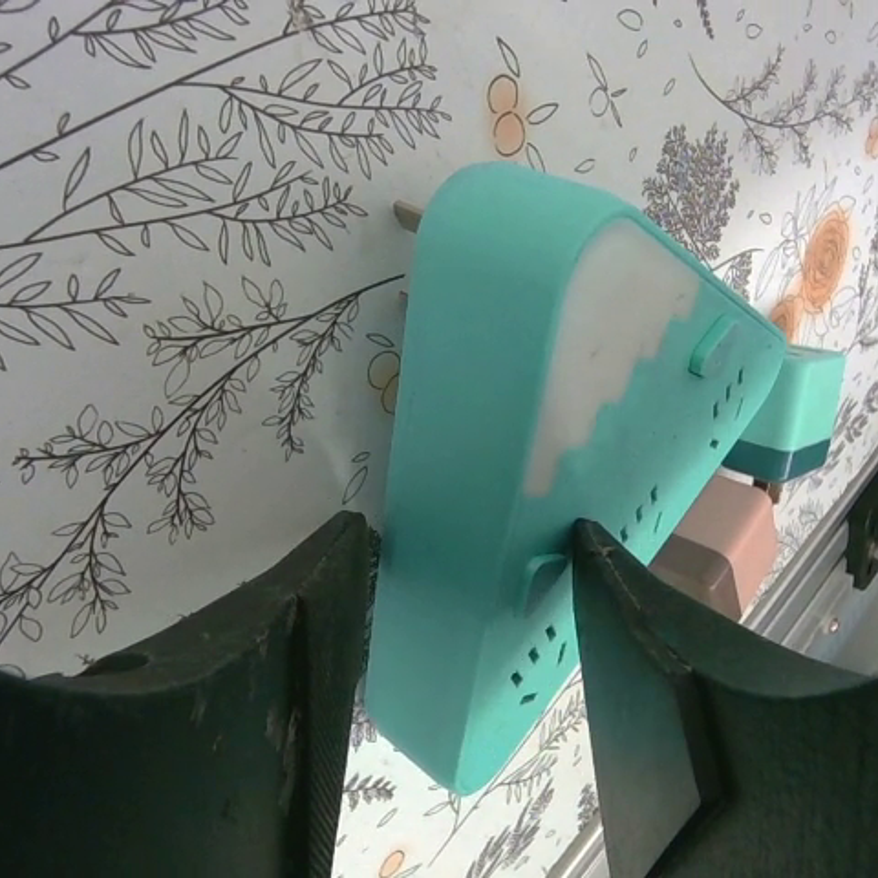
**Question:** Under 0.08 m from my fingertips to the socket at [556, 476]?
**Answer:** Yes

